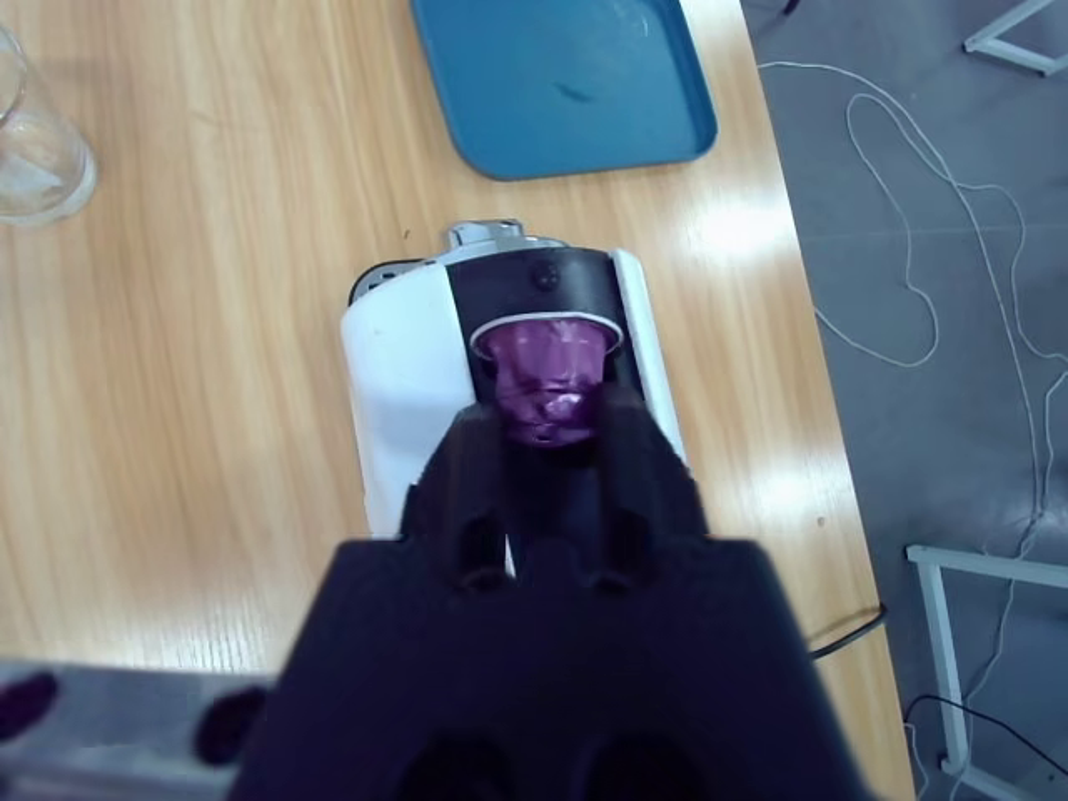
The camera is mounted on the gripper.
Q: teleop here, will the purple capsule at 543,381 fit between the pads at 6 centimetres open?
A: Yes
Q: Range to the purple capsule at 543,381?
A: About 4.3 inches.
